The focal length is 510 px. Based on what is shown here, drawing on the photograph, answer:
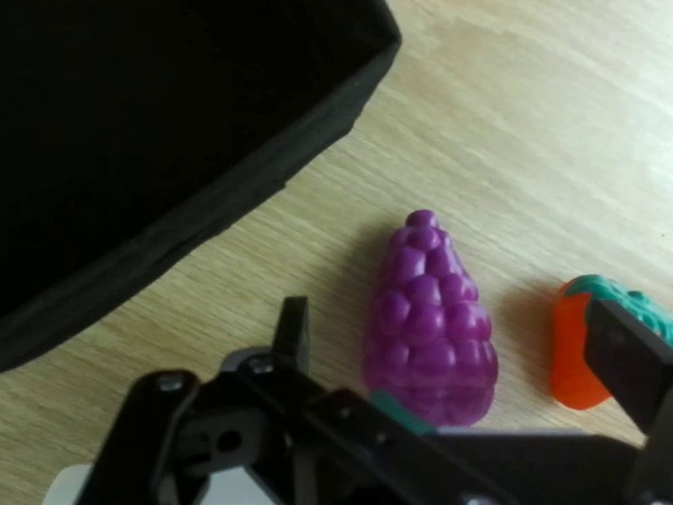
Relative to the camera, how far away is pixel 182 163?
0.181m

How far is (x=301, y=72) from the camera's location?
0.616 feet

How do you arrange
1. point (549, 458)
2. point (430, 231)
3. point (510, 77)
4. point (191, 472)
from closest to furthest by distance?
point (549, 458), point (191, 472), point (430, 231), point (510, 77)

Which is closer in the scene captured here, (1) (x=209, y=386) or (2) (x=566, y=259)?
(1) (x=209, y=386)

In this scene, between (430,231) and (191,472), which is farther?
(430,231)

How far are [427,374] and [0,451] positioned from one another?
143 mm

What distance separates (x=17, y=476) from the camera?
0.574ft

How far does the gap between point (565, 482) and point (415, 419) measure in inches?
2.77

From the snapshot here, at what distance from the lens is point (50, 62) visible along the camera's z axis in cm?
17.7

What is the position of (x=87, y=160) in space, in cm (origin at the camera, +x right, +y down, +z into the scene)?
(-8.4, -3.1, 17.8)

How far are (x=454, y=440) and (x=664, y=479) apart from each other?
3.2 cm

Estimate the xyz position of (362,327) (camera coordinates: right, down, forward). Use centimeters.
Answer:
(1.0, 2.8, 19.2)

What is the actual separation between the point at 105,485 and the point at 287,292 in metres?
0.110

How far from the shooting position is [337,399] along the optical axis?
95 millimetres

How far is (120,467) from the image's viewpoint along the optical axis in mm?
86

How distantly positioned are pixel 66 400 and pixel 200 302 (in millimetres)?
54

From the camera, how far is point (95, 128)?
0.584 feet

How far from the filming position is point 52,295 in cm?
10.7

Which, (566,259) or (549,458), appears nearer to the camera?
(549,458)

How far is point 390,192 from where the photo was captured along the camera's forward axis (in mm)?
195

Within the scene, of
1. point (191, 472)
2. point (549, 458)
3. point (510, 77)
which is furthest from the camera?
point (510, 77)

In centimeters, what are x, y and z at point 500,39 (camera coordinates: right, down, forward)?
(6.5, -8.5, 20.3)

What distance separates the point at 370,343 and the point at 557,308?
0.075 meters
